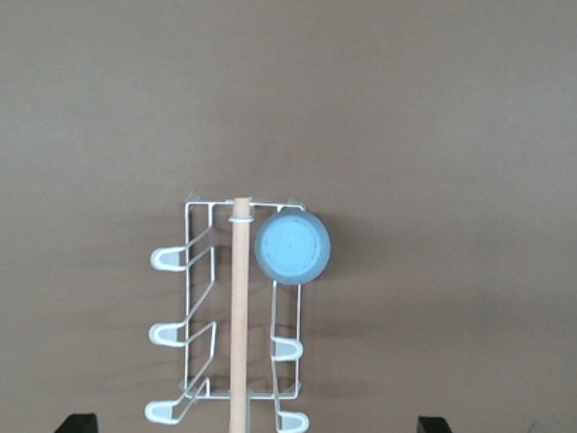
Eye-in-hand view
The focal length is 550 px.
How far is the cup at 294,248 from the wooden rod at 238,336?
Answer: 8.8 cm.
Please report the distance between the lens and the wooden rod at 238,336.
Answer: 45.9 cm.
So which is further, the surface at 573,256 or the cup at 294,248?
Answer: The surface at 573,256.
Work out how far the surface at 473,229 is from the camera's viewpoint.
Answer: 64.4 cm.
distance camera the surface at 133,122
Answer: 61.5 cm.
Let me know the depth of the surface at 70,399.
Answer: 63.3 cm.
